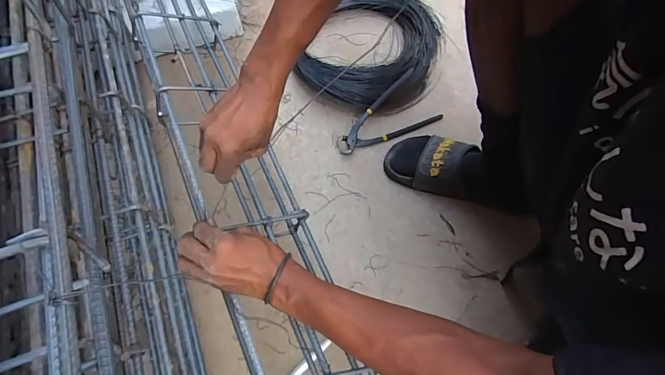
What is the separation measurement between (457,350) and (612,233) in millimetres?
144

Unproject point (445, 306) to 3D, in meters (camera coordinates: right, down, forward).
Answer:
(0.177, 0.186, 0.581)

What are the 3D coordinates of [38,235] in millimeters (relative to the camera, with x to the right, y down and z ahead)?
(-171, 28, 216)

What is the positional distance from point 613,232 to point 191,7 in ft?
2.706

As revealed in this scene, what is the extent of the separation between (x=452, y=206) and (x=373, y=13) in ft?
1.488

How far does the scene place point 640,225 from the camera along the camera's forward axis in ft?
0.787

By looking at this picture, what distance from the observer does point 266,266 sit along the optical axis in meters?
0.392

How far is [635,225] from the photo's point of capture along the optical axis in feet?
0.795

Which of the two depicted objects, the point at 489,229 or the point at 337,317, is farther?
the point at 489,229

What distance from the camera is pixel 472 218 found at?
63.6cm

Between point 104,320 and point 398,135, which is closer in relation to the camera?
point 104,320

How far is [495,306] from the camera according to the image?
1.887ft

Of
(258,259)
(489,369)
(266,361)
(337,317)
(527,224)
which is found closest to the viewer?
(489,369)

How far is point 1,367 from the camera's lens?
23.9 cm

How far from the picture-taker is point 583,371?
9.12 inches

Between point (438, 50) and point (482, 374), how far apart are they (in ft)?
2.206

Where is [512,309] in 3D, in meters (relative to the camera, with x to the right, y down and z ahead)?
(0.276, 0.187, 0.568)

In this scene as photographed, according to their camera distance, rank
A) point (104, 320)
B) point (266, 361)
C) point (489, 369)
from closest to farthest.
point (104, 320) < point (489, 369) < point (266, 361)

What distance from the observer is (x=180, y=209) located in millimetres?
671

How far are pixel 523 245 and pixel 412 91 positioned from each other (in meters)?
0.350

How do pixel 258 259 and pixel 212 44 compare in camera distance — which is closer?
pixel 258 259

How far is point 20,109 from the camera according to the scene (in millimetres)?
421

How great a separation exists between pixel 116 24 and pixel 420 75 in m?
0.600
